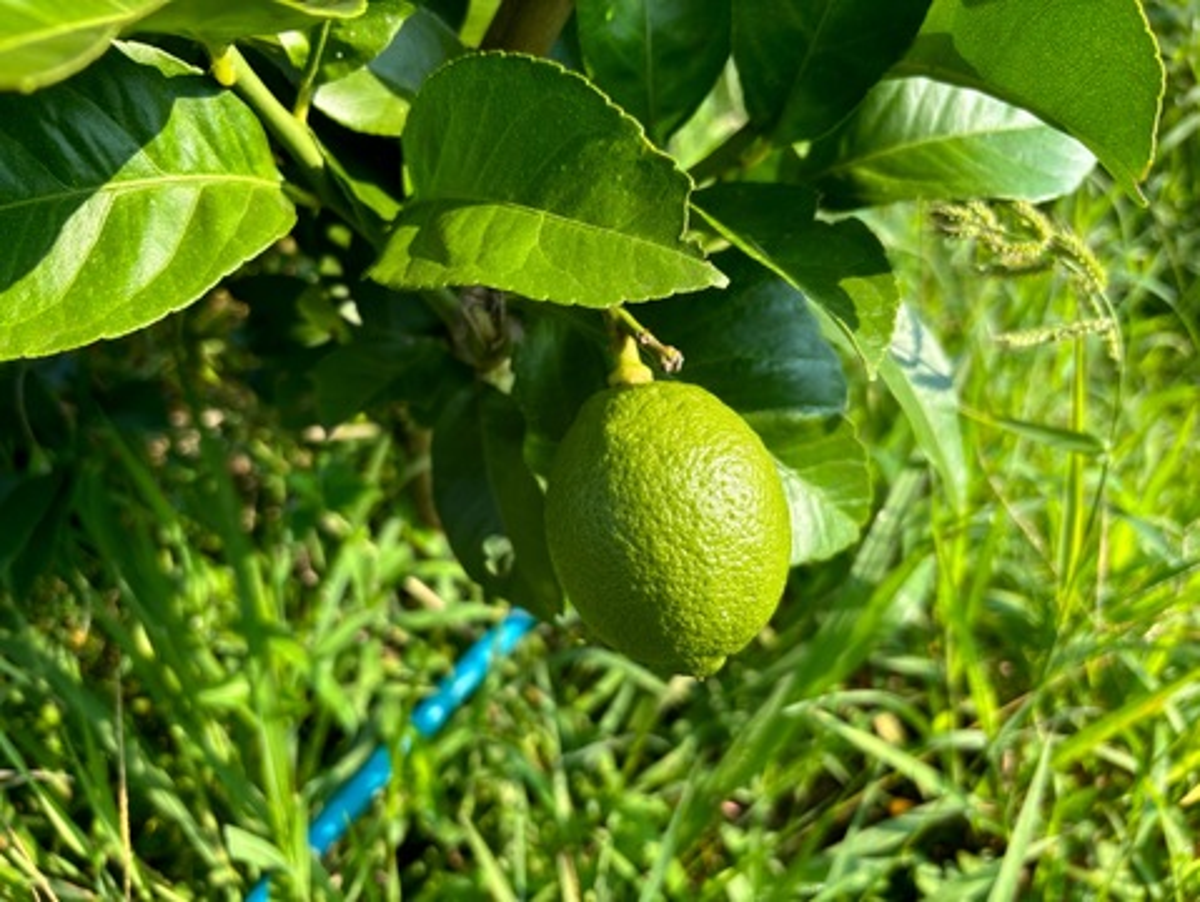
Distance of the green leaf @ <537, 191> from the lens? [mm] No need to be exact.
432

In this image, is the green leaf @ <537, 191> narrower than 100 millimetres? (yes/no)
Yes

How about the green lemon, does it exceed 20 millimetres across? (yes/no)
Yes

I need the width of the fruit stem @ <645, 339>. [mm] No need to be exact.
4

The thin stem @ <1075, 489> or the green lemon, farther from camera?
thin stem

